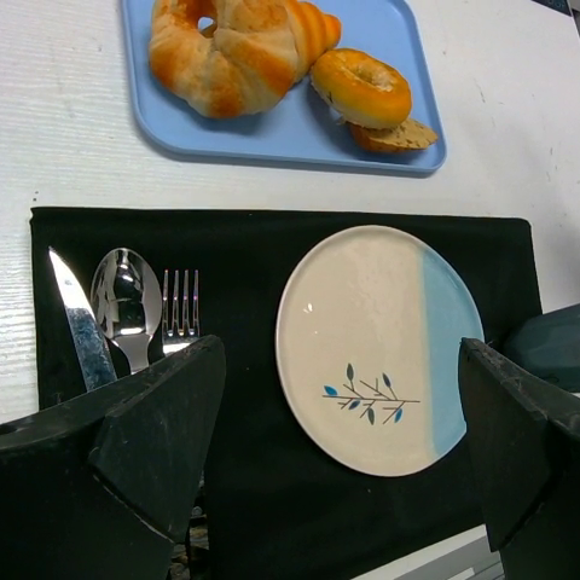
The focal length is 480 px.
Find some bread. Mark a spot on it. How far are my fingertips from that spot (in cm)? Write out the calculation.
Where the fingertips would meet: at (338, 348), depth ≈ 14.9 cm
Bread: at (237, 69), depth ≈ 34.1 cm
Forward = object depth - fingertip depth = 34.1 - 14.9 = 19.2 cm
Right of the fingertips ≈ -8.0 cm
Down from the fingertips ≈ -18.0 cm
Total distance = sqrt(forward^2 + right^2 + down^2) = sqrt(19.2^2 + (-8.0)^2 + (-18.0)^2) = 27.5 cm
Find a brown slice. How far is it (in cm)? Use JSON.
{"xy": [411, 135], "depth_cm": 46.1}
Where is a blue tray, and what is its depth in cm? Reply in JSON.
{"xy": [296, 133], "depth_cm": 42.2}
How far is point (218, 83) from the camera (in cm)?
34.5
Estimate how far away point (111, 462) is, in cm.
8.2
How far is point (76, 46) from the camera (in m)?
0.34
